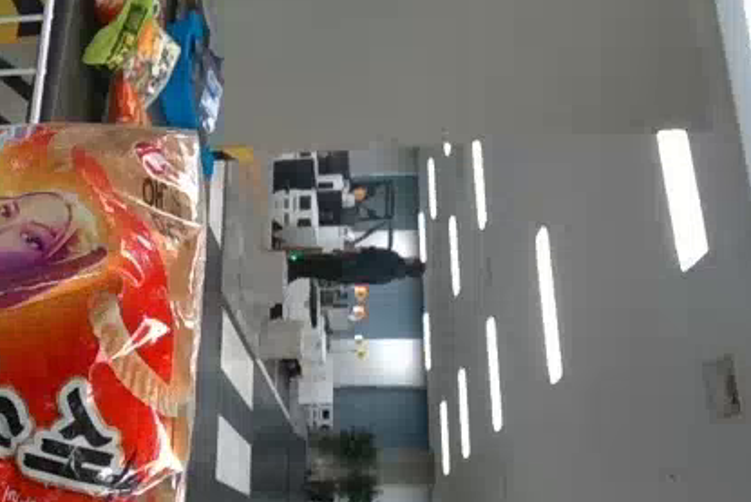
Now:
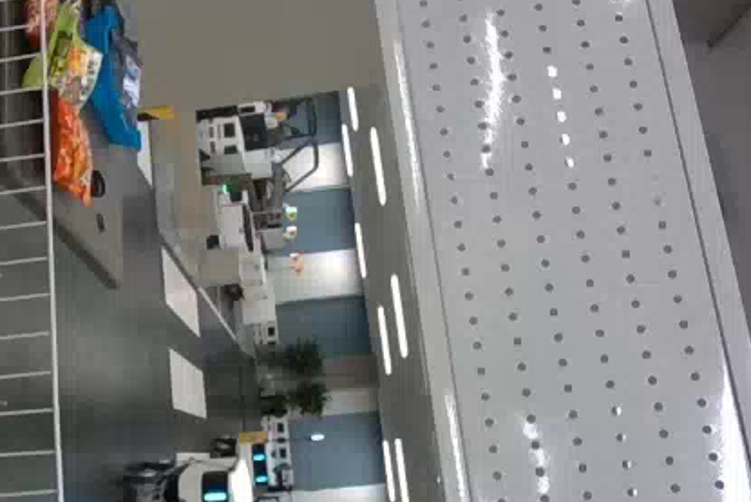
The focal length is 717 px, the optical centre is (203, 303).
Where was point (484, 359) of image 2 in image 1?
out of view
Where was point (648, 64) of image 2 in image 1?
out of view
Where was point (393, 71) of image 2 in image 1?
out of view
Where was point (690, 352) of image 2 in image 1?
out of view
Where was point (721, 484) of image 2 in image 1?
out of view
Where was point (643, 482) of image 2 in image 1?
out of view
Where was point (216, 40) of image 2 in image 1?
[306, 74]
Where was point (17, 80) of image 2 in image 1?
[77, 52]
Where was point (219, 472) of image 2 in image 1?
out of view
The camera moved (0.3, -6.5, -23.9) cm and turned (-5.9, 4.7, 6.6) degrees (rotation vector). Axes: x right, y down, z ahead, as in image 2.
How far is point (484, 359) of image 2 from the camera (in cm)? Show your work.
Same point in image 1: out of view, so can't triangulate
Depth ≈ 44.5 cm
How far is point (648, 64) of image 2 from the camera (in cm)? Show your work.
Same point in image 1: out of view, so can't triangulate
Depth ≈ 46.1 cm
